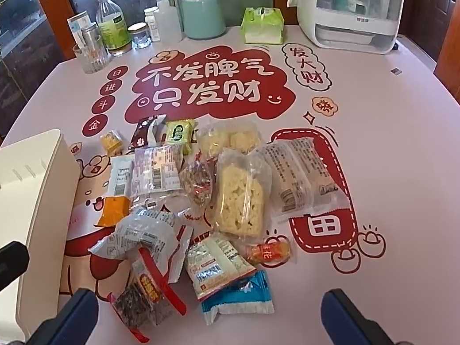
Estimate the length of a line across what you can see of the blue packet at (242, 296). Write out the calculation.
Real size ≈ 7.4 cm
Edge pixels: (201, 305), (269, 291)
Apparent size = sqrt((269 - 201)^2 + (305 - 291)^2) = 69 px
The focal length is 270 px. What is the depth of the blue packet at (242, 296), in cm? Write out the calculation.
Distance from the camera = focal length * real size / apparent size = 270 * 7.4 / 69 = 29.0 cm
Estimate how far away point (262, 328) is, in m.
0.270
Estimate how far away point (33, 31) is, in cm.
128.4
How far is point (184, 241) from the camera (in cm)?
31.6
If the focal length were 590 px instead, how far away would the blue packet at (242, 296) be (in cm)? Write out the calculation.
Distance from the camera = focal length * real size / apparent size = 590 * 7.4 / 69 = 63.3 cm
